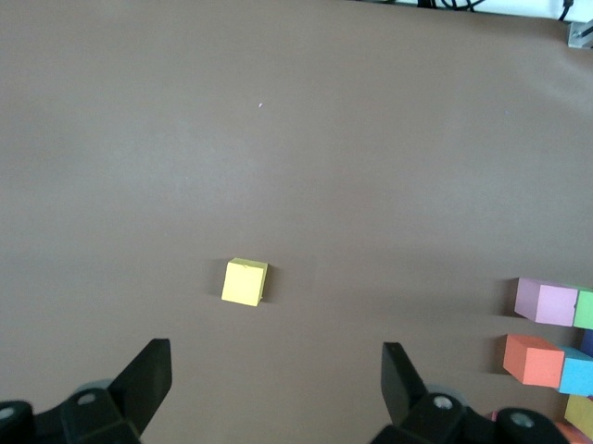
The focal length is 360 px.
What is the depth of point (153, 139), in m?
0.629
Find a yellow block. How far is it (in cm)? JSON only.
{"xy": [246, 275], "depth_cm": 58.1}
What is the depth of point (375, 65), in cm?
61.5
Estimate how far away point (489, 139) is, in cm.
61.8
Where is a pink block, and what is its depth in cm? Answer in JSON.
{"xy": [547, 302], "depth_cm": 57.0}
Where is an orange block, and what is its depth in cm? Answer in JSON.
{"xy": [534, 360], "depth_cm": 57.6}
